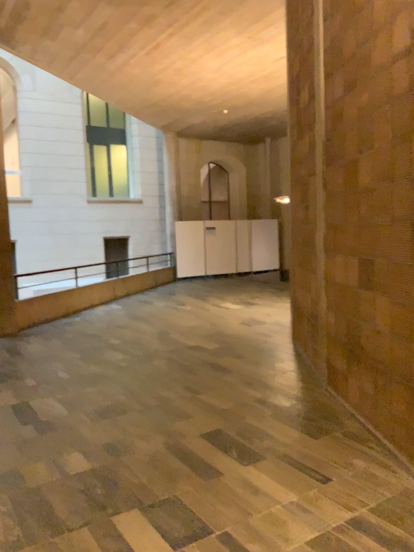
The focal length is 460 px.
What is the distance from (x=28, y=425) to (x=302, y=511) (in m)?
2.37

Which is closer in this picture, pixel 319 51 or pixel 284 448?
pixel 284 448

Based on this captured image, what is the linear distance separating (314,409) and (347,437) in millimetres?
567

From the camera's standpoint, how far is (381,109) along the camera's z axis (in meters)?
3.03

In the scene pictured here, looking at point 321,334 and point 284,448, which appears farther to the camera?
point 321,334

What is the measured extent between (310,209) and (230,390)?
1.95 metres

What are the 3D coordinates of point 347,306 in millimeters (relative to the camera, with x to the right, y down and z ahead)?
(1143, 261, 3787)

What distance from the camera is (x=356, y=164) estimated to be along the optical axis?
346 centimetres

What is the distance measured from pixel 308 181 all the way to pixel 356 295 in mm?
1467

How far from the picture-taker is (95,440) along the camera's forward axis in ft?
11.5

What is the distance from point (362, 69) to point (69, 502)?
3.45 metres

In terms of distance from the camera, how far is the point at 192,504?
2.63m

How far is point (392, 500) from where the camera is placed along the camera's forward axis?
8.55 feet

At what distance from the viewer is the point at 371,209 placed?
325 centimetres

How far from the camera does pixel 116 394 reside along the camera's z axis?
4449mm

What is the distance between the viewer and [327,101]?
4.07 metres

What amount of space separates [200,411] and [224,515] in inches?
57.0

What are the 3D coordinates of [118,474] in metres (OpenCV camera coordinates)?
(-0.58, 1.29, 2.98)

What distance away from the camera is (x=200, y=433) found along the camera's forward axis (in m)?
3.54

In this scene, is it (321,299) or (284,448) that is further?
(321,299)

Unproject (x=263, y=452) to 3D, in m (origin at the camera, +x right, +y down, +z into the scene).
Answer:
(0.38, 1.24, 3.20)
